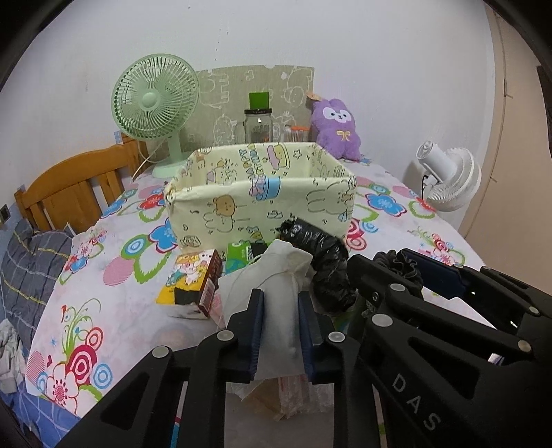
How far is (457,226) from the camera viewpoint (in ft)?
3.51

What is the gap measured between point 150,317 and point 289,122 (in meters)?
0.65

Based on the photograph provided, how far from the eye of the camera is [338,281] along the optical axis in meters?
0.18

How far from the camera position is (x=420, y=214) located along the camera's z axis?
0.34m

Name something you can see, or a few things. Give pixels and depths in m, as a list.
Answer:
- white cloth pouch (276, 275): 0.125 m
- flowered bed sheet (114, 310): 0.182 m
- small printed carton (196, 279): 0.189 m
- yellow fabric bin (262, 206): 0.201 m

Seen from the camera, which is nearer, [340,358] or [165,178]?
[340,358]

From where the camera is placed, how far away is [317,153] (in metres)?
0.29

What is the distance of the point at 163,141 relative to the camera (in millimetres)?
560

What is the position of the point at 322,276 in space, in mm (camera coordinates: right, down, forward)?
(39, 31, 182)

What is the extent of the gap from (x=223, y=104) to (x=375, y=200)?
522mm

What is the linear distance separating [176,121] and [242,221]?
36.4 cm

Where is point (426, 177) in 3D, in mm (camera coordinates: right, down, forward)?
(556, -237, 628)

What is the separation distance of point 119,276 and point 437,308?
0.32m

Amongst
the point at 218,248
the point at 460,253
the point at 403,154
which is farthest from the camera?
the point at 403,154

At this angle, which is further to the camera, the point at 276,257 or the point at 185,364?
the point at 276,257

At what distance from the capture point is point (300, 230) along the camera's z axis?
19.5 centimetres

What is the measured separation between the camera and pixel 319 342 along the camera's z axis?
2.95 inches

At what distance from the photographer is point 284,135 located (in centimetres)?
58.5
